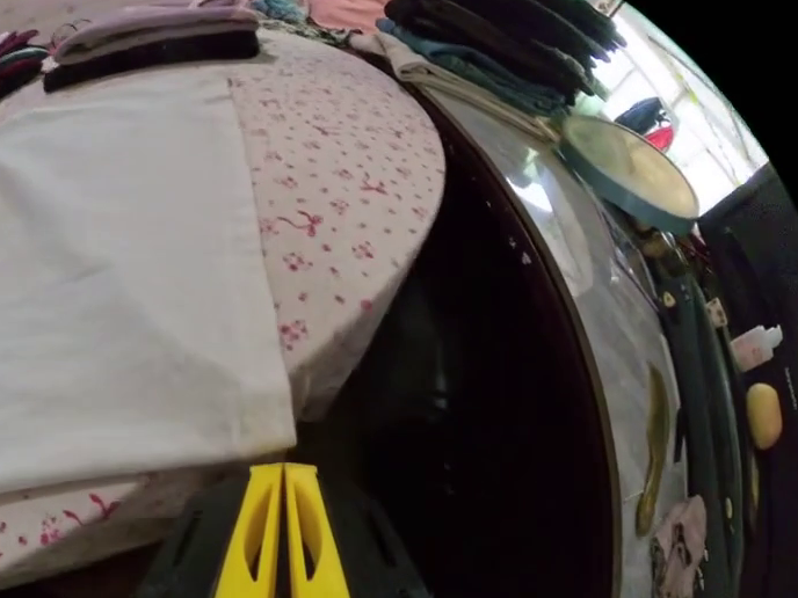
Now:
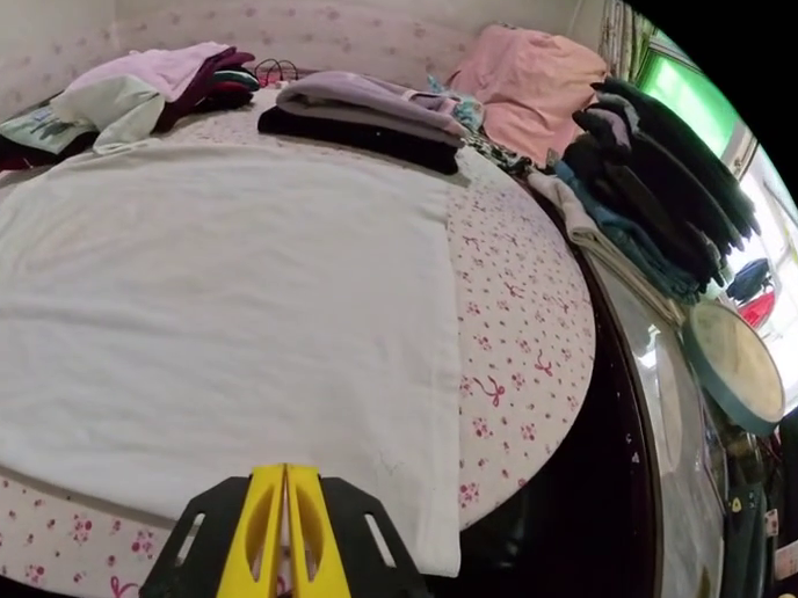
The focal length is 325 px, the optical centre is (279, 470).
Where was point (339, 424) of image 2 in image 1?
[123, 316]
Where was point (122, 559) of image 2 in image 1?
out of view
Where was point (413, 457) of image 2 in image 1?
[212, 316]
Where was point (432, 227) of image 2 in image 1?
[217, 105]
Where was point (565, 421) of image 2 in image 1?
[414, 232]
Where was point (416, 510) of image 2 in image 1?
[228, 368]
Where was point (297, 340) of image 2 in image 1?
[74, 258]
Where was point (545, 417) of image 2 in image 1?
[384, 233]
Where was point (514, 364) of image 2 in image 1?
[331, 192]
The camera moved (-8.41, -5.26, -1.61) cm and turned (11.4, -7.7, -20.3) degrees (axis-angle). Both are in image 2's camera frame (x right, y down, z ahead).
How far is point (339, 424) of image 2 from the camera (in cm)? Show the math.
In image 1: (123, 316)
Lens distortion: too large to triangulate
Depth by eye ~ 23.0 cm
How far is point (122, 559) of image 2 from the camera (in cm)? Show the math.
In image 1: out of view, so can't triangulate
Depth by eye ~ 20.0 cm
